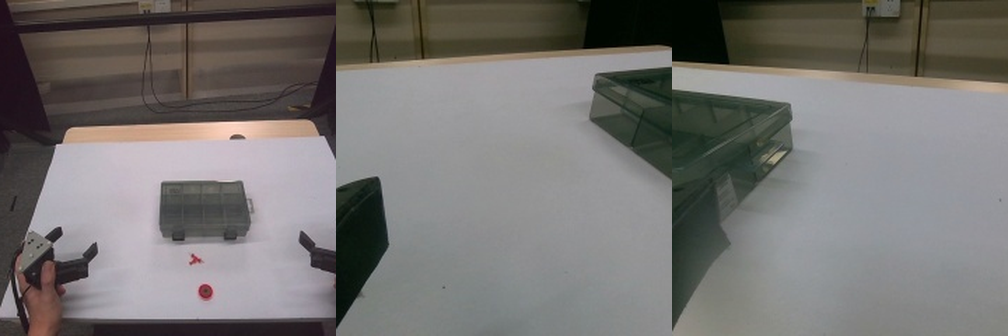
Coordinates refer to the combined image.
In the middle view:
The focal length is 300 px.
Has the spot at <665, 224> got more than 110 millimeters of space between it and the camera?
yep
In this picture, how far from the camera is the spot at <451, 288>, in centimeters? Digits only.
15.2
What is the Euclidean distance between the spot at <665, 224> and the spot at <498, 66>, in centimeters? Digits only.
31.5
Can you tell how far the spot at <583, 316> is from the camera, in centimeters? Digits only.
14.5
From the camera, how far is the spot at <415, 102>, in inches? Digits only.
12.5
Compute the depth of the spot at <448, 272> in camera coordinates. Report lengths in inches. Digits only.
6.3
